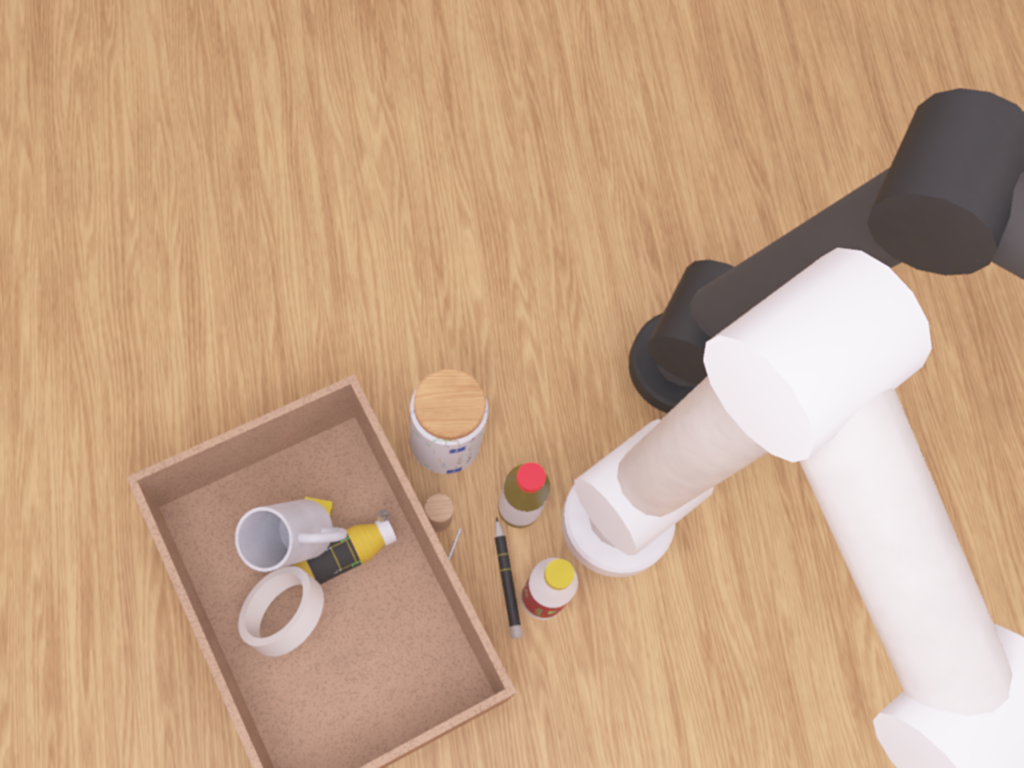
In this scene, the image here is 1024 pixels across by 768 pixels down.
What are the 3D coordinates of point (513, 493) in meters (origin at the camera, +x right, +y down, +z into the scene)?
(0.002, 0.118, 1.232)

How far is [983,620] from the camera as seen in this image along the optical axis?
2.571 feet

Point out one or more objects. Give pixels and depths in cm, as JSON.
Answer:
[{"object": "cylinder", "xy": [439, 511], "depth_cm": 127.5}]

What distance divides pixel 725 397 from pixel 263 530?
0.626 m

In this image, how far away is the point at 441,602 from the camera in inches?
50.81

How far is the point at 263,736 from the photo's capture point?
1.226 m

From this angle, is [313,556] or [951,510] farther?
[951,510]

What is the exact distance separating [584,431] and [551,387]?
68 millimetres

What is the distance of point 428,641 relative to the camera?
1.275 meters

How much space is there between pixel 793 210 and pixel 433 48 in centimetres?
52.9

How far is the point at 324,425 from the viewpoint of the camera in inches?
52.27

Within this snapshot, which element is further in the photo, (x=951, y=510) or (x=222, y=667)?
(x=951, y=510)

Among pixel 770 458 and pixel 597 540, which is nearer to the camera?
pixel 597 540

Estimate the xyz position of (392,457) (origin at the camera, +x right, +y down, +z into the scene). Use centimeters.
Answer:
(-12.8, 7.9, 122.2)

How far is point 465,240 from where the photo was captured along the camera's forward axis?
145.1 centimetres

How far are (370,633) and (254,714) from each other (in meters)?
0.149

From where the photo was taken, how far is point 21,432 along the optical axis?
1.317m

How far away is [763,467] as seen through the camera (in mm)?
1383
